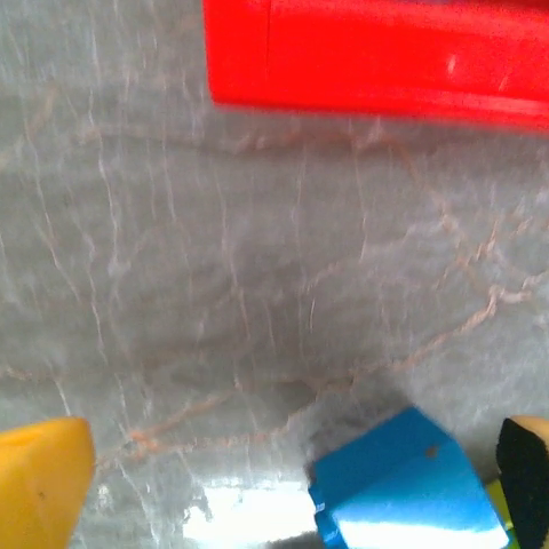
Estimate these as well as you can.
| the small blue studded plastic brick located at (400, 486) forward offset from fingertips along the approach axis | 1.5 centimetres. |
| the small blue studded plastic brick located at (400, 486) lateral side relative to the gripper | Right. |
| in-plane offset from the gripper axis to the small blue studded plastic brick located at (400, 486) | Right by 3.0 centimetres and down by 3.1 centimetres. |
